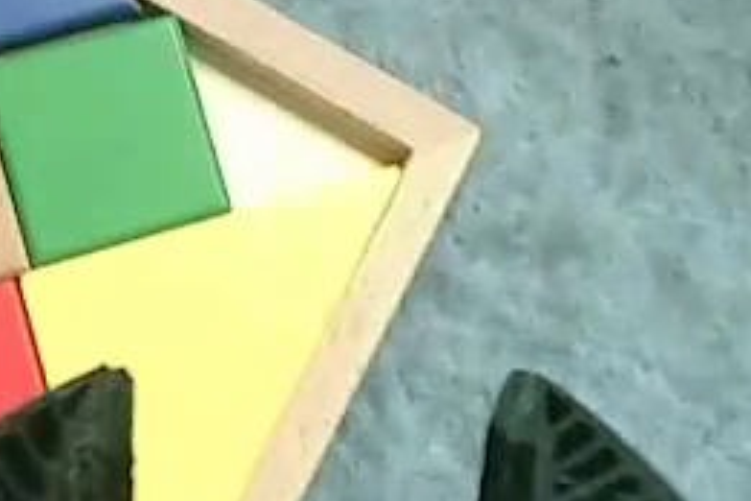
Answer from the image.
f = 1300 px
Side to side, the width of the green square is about 3.5 cm.
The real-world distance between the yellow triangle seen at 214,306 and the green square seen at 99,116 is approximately 3.8 cm.
